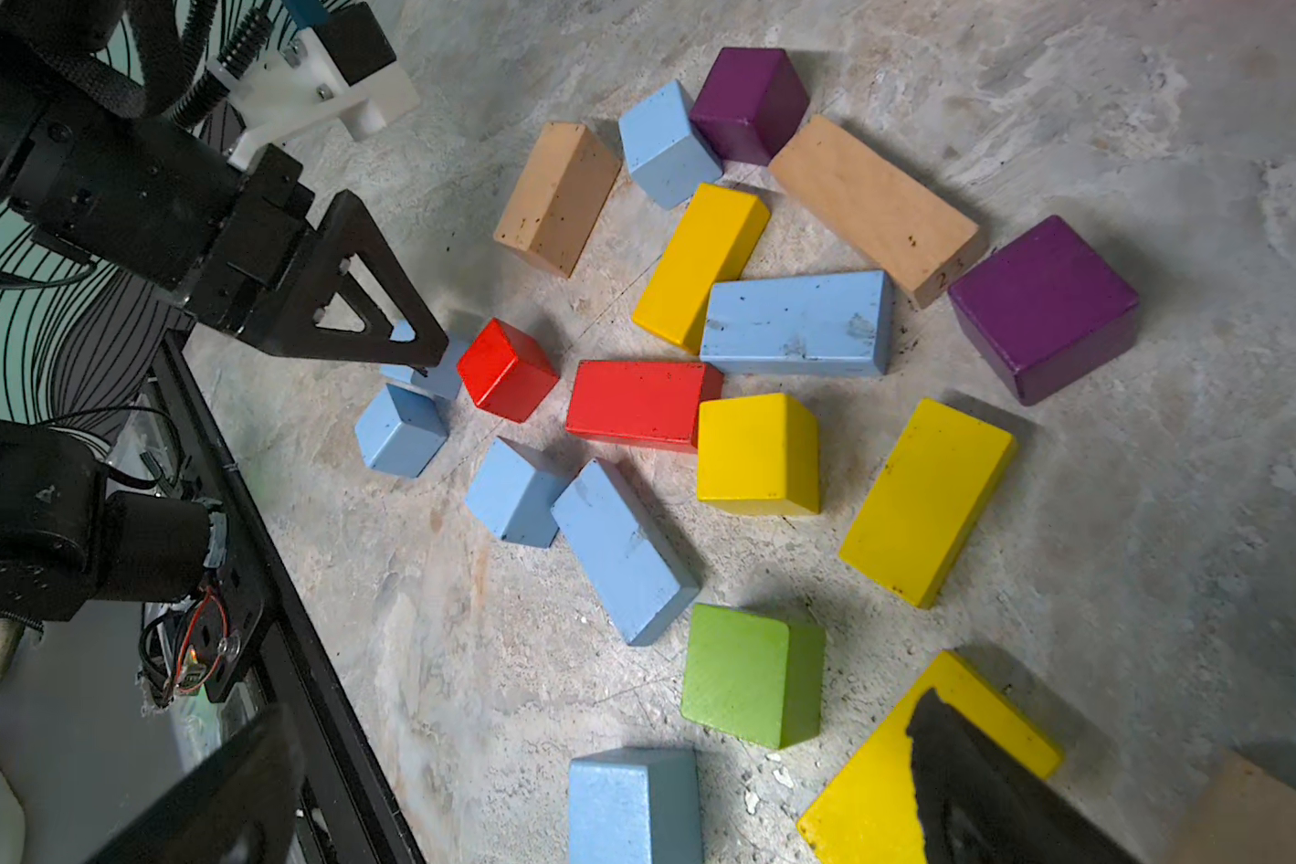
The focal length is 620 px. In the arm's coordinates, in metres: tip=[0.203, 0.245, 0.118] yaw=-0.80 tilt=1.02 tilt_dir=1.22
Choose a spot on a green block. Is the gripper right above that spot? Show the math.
Green block: pixel (751, 674)
Where the gripper would land: (789, 717)
Offset right in the image: about -0.008 m
Offset up in the image: about 0.009 m
Image right, in the arm's axes = (cos(yaw), sin(yaw)) = (cos(-0.80), sin(-0.80)) = (0.697, -0.717)
Image up, in the arm's axes = (-sin(yaw), cos(yaw)) = (0.717, 0.697)
Move = offset right * image right + offset up * image up = -0.008 * (0.697, -0.717) + 0.009 * (0.717, 0.697) = (0.001, 0.012) m
Target = tip + move = (0.203, 0.245) + (0.001, 0.012) = (0.204, 0.257) m
Length of the move = sqrt(0.001^2 + 0.012^2) = 0.012 m
Lined up (within 0.02 m)? 0.012 < 0.02, so yes
